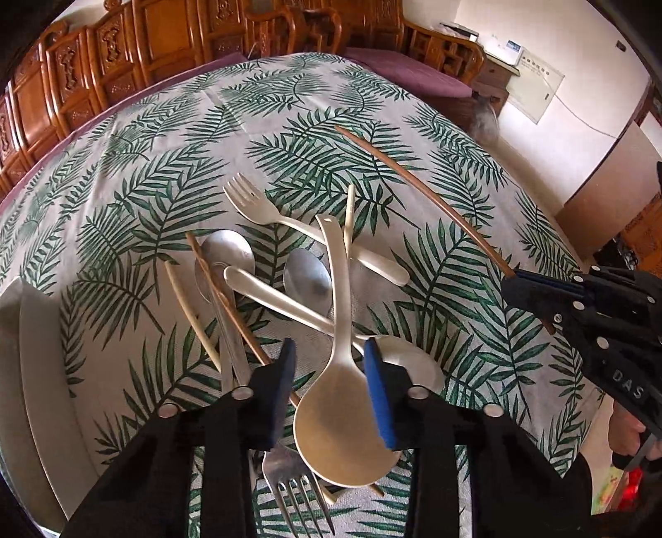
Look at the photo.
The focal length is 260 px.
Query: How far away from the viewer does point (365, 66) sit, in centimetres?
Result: 59.1 centimetres
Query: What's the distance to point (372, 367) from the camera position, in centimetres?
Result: 9.8 centimetres
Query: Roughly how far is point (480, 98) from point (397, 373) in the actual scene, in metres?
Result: 1.616 metres
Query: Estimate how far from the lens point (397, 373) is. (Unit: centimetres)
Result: 9.0 centimetres
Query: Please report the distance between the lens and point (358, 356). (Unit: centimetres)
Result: 14.8 centimetres
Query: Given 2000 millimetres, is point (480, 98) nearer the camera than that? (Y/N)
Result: Y
